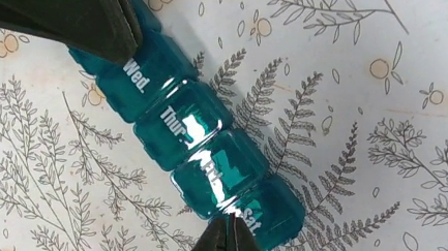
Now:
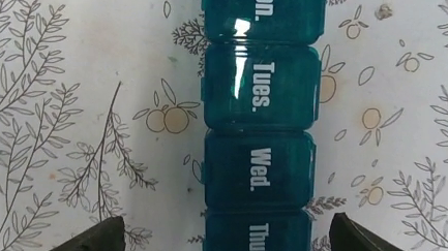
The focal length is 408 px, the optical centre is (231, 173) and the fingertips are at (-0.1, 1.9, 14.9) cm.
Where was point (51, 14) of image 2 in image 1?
[12, 84]
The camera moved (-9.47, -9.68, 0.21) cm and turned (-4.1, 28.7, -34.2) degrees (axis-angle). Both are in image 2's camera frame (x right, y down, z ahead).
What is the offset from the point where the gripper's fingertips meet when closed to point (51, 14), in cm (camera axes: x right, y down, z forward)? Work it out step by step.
Same point in image 1: (12, 84)
Lens distortion: small
Without the rotation = (12, 84) rotated by (4.1, -28.7, 34.2) degrees = (-209, -251)
Parallax in y = -251 - 14 = -265 px
Pixels from centre = -251 - 173 = -424 px
Depth = (focal length × move down - pixels from centre × move ahead) / parallax = (408 × (-9.68) - (-424) × 0.21) / (-265) = (-3949.44 - (-89.04)) / (-265) = -3860.4 / (-265) = 14.6 cm
Right of the camera = (x - centre x) × depth / focal length = (51 - 231) × 14.6 / 408 = -6.4 cm
Down from the camera = (y - centre y) × depth / focal length = (14 - 173) × 14.6 / 408 = -5.7 cm
From the fingertips = (right, down, depth) - fingertips = (-6.4, -5.7, 14.6) - (-0.1, 1.9, 14.9) = (-6.3, -7.6, -0.3) cm
Between the fingers? no
